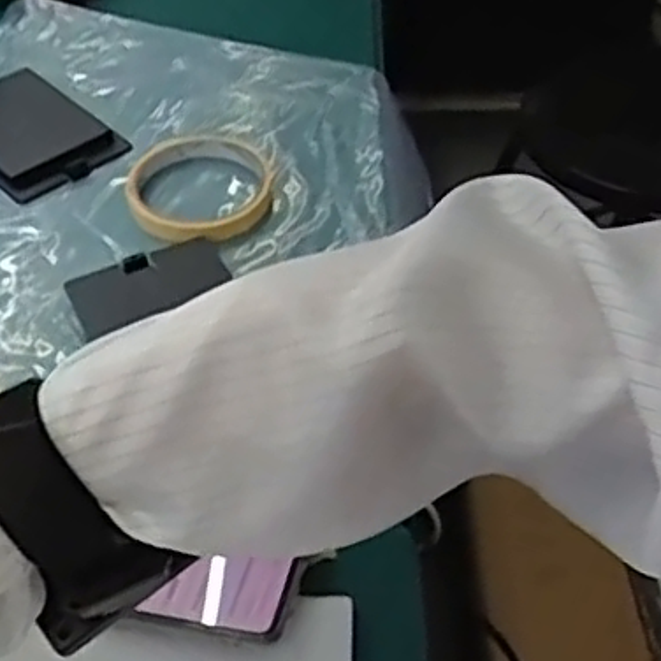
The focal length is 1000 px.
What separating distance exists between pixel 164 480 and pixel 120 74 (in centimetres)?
48.1

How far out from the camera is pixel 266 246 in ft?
1.959

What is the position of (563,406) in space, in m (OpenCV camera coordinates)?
(0.065, 0.021, 0.277)

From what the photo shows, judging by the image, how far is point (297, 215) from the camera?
610 mm

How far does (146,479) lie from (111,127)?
1.440 ft

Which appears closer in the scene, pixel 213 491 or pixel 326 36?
pixel 213 491

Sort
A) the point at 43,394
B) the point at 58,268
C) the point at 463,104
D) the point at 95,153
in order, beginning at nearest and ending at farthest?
1. the point at 43,394
2. the point at 58,268
3. the point at 95,153
4. the point at 463,104

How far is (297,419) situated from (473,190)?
0.092 metres

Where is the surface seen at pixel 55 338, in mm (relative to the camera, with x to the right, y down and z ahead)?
(-147, 4, 541)

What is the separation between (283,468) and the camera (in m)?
0.293

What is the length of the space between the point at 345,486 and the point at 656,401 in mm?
101

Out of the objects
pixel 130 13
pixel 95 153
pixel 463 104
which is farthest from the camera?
pixel 463 104

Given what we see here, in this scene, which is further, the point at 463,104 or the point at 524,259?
the point at 463,104

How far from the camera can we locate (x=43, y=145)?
647mm

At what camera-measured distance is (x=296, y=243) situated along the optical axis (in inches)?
23.40

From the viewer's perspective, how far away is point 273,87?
70.0cm

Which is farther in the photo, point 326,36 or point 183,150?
point 326,36

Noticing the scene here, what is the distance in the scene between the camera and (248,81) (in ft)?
2.308

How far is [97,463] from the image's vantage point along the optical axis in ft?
0.972

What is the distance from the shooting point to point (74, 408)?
29.3 centimetres

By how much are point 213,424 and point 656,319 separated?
0.413ft

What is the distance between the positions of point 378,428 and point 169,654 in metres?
0.161

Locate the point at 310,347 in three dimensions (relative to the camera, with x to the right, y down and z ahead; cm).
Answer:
(-0.6, 0.5, 27.9)
